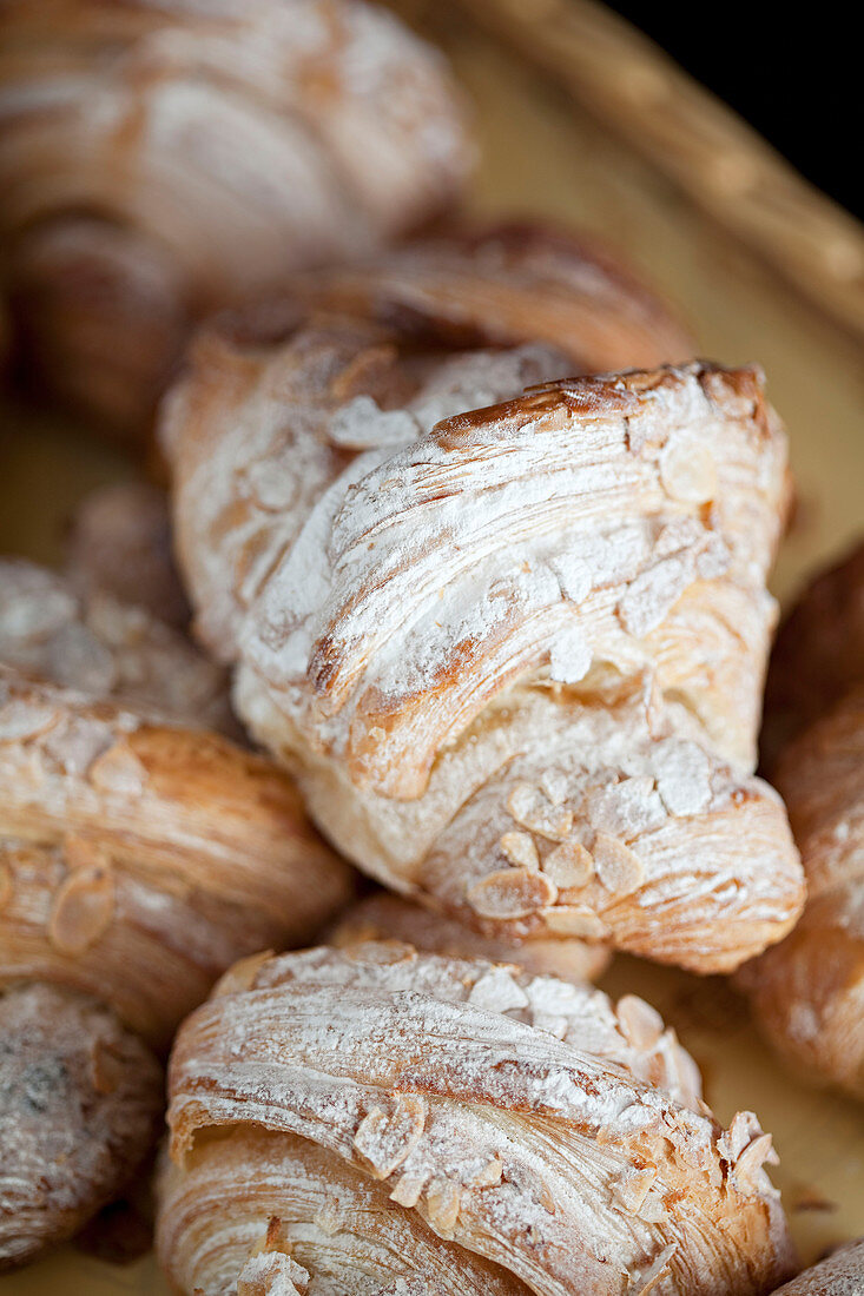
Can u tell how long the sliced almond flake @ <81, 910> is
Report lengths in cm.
Roughly 1.5 cm.

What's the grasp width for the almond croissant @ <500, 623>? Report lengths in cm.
Roughly 9.2 cm.

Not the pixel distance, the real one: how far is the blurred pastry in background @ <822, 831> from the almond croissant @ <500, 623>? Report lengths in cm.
Roughly 7.1 cm.

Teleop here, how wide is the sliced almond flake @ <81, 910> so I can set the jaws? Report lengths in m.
Roughly 0.009 m.

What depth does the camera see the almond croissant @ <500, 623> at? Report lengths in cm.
Roughly 26.4 cm.

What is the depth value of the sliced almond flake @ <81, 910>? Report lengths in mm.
Roughly 290 mm.

